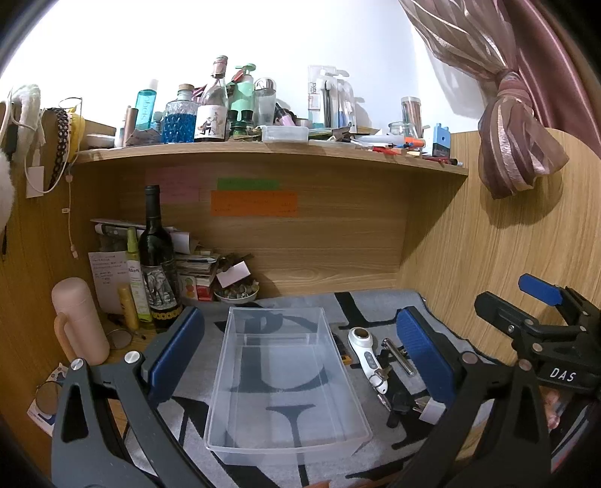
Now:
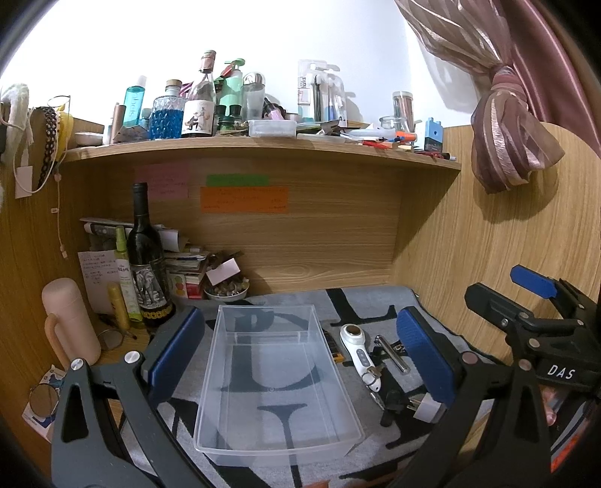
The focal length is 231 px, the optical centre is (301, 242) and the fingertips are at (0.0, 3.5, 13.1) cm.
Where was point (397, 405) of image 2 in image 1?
[403, 406]
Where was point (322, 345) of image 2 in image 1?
[331, 347]
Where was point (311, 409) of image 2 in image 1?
[319, 409]
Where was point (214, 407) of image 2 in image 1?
[223, 407]
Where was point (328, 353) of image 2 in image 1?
[337, 355]
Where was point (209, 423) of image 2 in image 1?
[218, 423]
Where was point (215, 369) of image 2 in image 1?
[225, 370]
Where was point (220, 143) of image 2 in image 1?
[233, 148]
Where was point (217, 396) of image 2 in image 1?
[227, 396]
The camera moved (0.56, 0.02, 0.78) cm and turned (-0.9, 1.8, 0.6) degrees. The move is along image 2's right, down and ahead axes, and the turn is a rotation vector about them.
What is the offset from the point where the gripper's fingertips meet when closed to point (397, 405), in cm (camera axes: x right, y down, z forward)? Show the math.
Match in image 1: (403, 406)
Lens distortion: too large to triangulate
Estimated depth ≈ 24.7 cm
Right of the camera ≈ 13.7 cm
Down from the camera ≈ 23.2 cm
Offset = (right, down, depth) − fingertips = (13.7, 23.2, 24.7) − (0.0, 3.5, 13.1) = (13.7, 19.7, 11.6) cm
If I closed now, would that point be between the fingertips? no
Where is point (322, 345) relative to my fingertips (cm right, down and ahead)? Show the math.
Match in image 1: (331, 347)
Lens distortion: small
With the camera's turn undone = (331, 347) rotated by (0.9, -1.8, -0.6) degrees = (325, 342)
Disparity in x = 325 − 322 = 3 px, too small to triangulate
Estimated depth ≈ 30.9 cm
Right of the camera ≈ 3.1 cm
Down from the camera ≈ 14.8 cm
Offset = (right, down, depth) − fingertips = (3.1, 14.8, 30.9) − (0.0, 3.5, 13.1) = (3.1, 11.3, 17.8) cm
If I closed now, would that point be between the fingertips? no
